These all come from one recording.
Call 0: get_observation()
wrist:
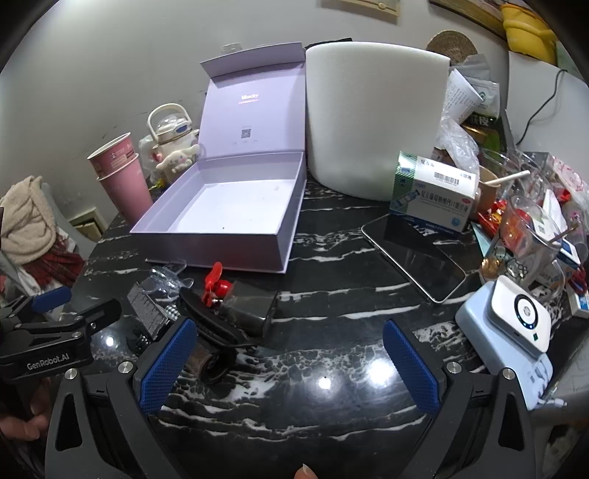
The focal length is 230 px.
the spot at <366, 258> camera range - 263 mm.
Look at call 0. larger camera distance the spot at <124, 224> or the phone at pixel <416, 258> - The spot at <124, 224>.
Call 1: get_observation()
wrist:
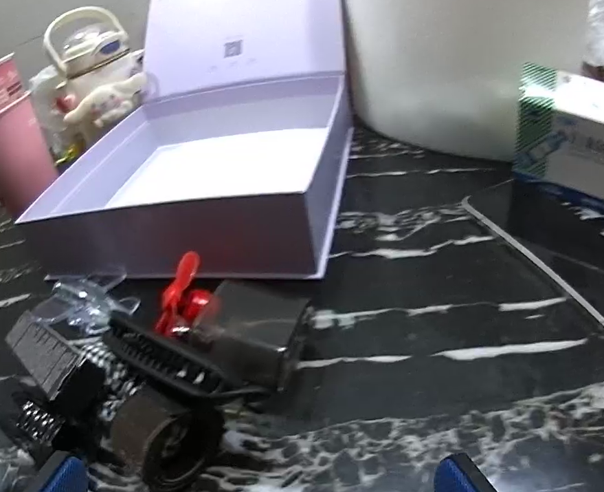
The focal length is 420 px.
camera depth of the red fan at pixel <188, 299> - 219 mm.
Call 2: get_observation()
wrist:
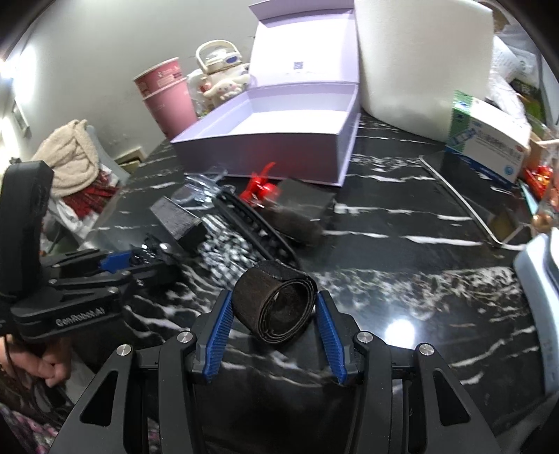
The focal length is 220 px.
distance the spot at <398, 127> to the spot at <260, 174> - 235 mm.
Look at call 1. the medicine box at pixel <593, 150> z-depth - 247 mm.
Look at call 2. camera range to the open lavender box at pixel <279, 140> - 191 mm.
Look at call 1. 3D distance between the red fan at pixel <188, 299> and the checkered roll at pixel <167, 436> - 89 mm.
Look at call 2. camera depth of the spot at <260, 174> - 237 mm.
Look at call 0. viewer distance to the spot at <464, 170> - 240 mm.
